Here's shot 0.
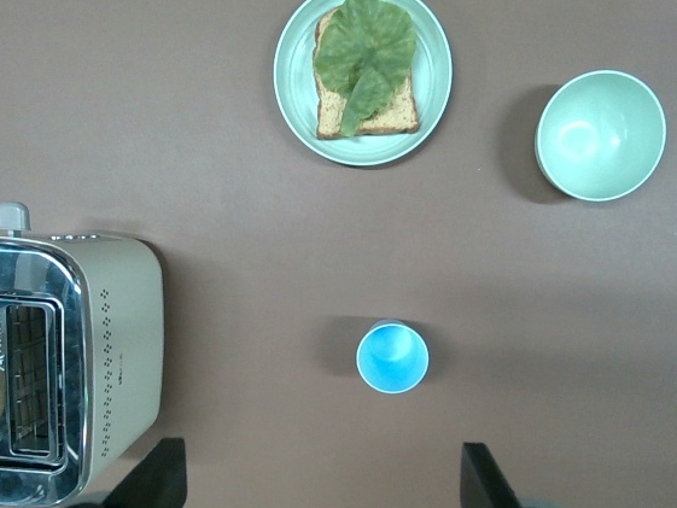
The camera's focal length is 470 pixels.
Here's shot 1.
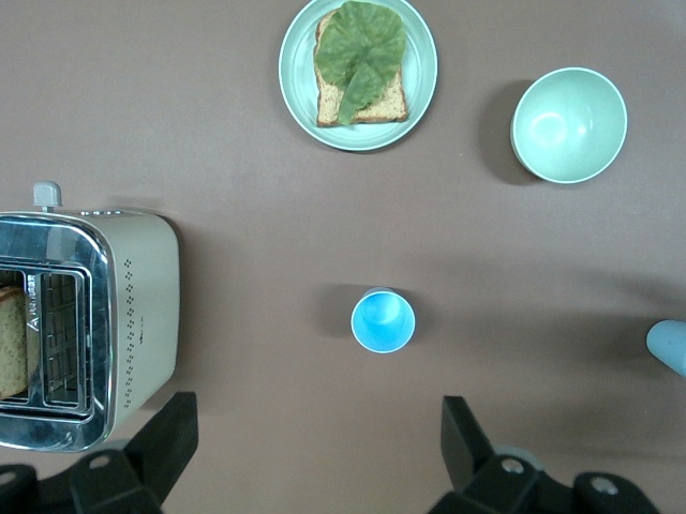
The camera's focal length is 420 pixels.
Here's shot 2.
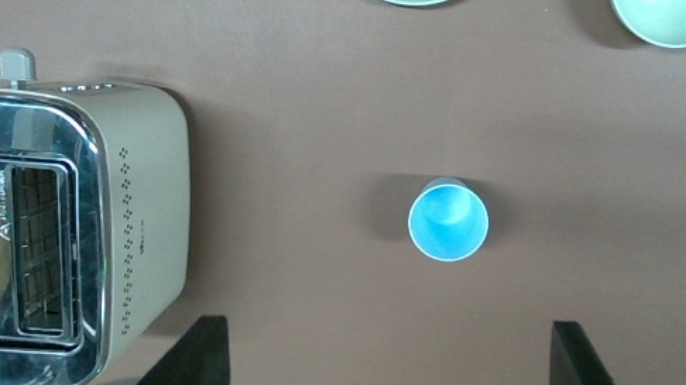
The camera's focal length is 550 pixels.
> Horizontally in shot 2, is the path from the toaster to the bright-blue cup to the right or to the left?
right
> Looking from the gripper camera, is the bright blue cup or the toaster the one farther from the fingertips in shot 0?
bright blue cup
